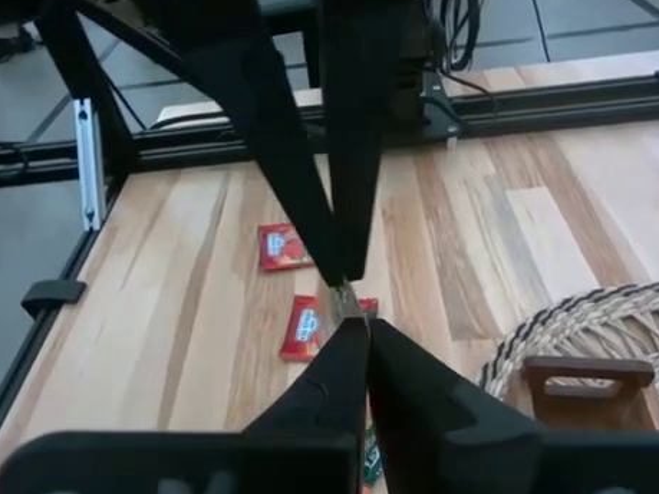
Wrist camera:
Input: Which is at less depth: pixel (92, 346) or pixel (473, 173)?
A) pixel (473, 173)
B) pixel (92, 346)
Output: B
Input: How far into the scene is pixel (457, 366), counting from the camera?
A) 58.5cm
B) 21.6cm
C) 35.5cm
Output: C
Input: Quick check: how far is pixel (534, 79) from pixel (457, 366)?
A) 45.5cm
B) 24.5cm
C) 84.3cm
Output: A
